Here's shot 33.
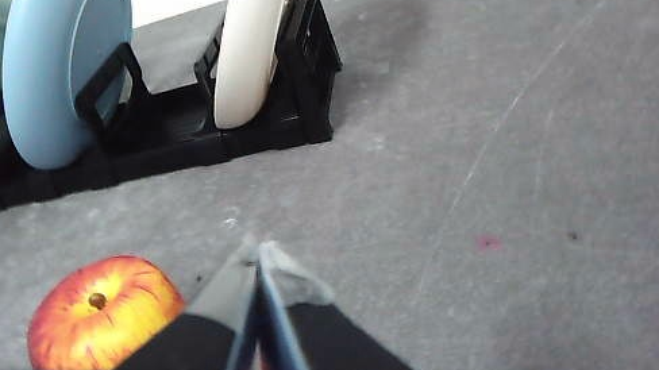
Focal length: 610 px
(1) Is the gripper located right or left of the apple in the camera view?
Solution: right
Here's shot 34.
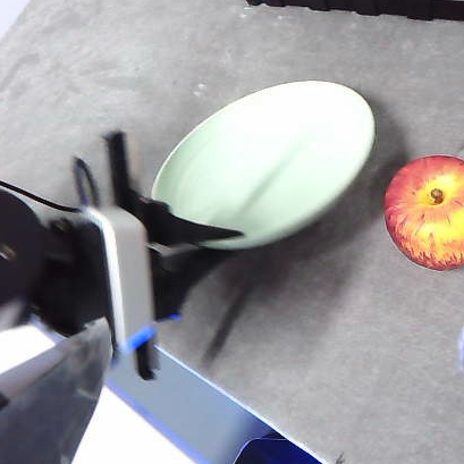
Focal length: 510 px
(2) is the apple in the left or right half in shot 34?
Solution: right
